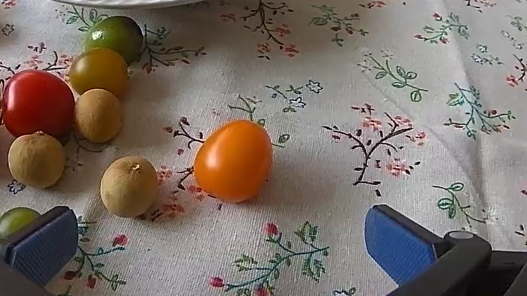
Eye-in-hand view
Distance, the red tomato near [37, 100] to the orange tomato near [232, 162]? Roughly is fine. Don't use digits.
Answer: ninety-six millimetres
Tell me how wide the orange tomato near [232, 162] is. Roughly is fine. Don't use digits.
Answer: thirty-one millimetres
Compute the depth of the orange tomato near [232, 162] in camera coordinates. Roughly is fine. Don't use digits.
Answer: one hundred eighty-two millimetres
